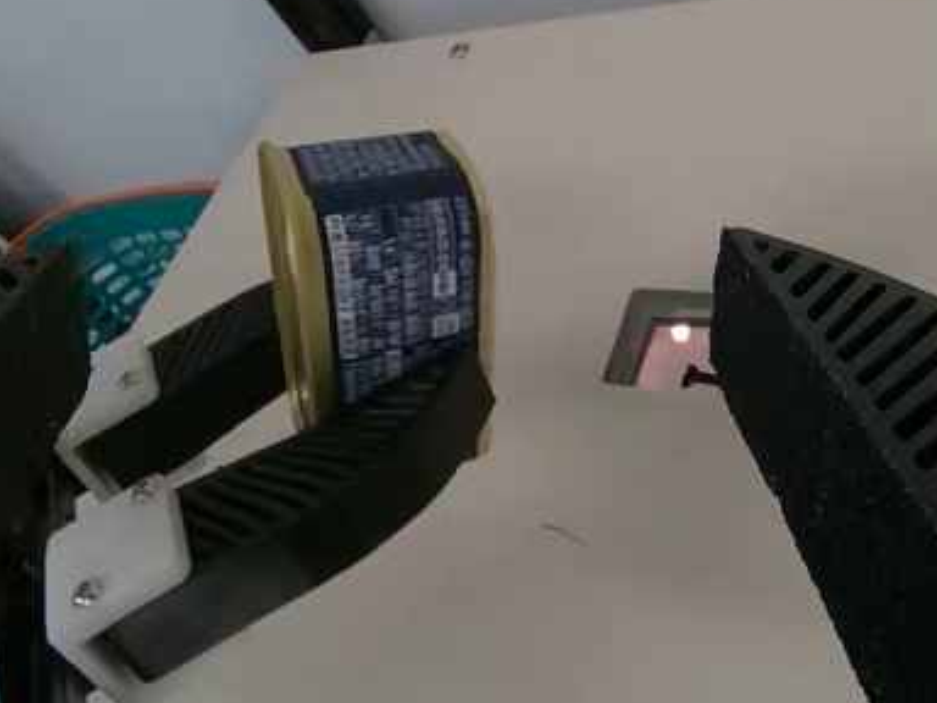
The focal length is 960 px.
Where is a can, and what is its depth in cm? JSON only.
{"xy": [376, 223], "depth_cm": 21.9}
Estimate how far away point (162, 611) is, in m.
0.207
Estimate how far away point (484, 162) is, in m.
0.561
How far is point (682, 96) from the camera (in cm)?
50.9
